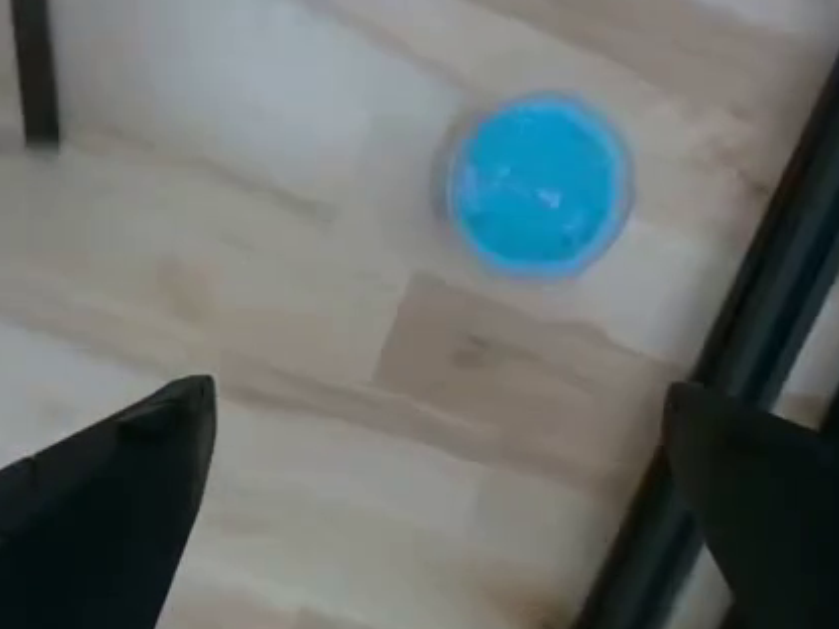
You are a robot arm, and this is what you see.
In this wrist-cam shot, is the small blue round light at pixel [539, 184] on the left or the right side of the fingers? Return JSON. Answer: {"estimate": "right"}
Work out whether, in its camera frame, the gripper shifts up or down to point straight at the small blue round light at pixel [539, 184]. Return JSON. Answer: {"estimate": "up"}
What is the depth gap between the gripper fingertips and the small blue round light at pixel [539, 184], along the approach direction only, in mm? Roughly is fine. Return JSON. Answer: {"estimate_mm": 90}
